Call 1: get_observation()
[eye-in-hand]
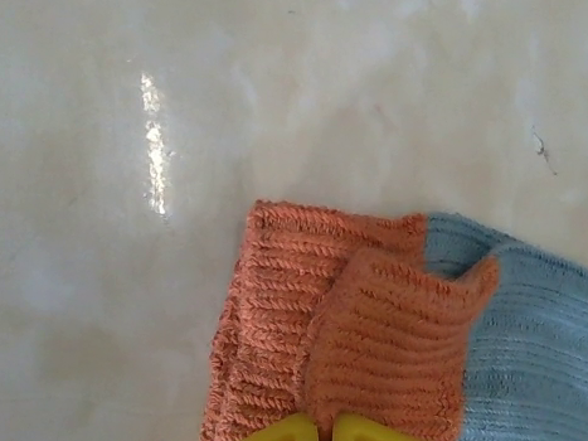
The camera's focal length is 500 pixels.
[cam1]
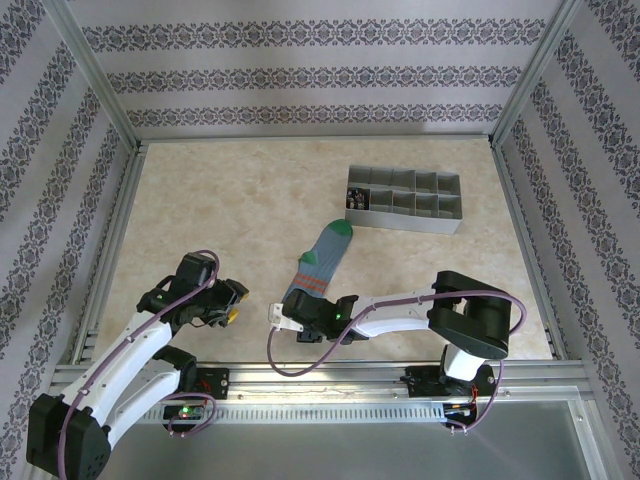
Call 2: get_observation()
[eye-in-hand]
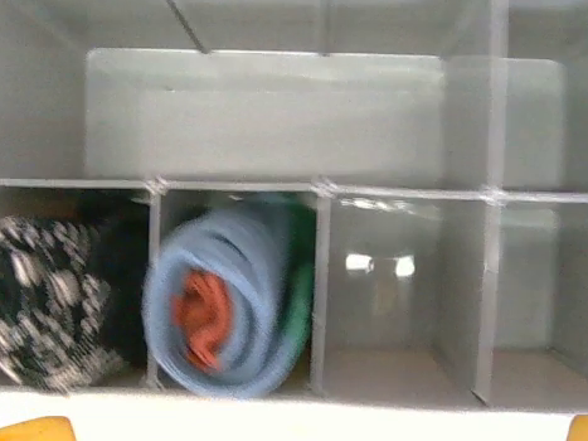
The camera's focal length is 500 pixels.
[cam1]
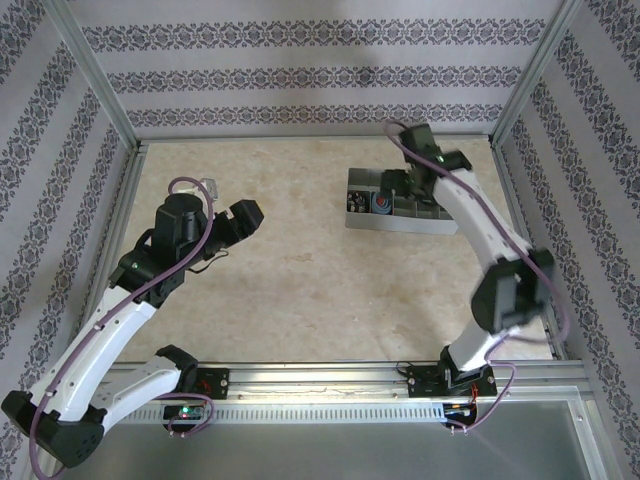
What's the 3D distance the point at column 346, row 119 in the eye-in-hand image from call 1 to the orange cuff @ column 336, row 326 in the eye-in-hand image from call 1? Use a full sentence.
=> Between the point at column 346, row 119 in the eye-in-hand image from call 1 and the orange cuff @ column 336, row 326 in the eye-in-hand image from call 1, the distance is 45 mm.
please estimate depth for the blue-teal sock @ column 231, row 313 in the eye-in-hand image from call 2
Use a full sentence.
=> Along the camera's viewing axis, the blue-teal sock @ column 231, row 313 in the eye-in-hand image from call 2 is 159 mm out.
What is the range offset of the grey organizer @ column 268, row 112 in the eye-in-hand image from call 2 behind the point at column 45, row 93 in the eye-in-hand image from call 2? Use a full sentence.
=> The grey organizer @ column 268, row 112 in the eye-in-hand image from call 2 is farther from the camera than the point at column 45, row 93 in the eye-in-hand image from call 2 by 38 mm.
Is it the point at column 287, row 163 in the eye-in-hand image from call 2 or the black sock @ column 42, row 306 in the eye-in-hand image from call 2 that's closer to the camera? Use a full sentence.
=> Looking at the point at column 287, row 163 in the eye-in-hand image from call 2 and the black sock @ column 42, row 306 in the eye-in-hand image from call 2, what sits nearer the lens is the black sock @ column 42, row 306 in the eye-in-hand image from call 2.
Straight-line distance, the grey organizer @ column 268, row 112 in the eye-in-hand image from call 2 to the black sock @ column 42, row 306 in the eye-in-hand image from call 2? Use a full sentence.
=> In the real scene, the grey organizer @ column 268, row 112 in the eye-in-hand image from call 2 and the black sock @ column 42, row 306 in the eye-in-hand image from call 2 are separated by 144 mm, point to point.
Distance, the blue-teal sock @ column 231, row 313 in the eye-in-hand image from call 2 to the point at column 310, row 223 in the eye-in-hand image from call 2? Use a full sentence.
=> The distance from the blue-teal sock @ column 231, row 313 in the eye-in-hand image from call 2 to the point at column 310, row 223 in the eye-in-hand image from call 2 is 74 mm.
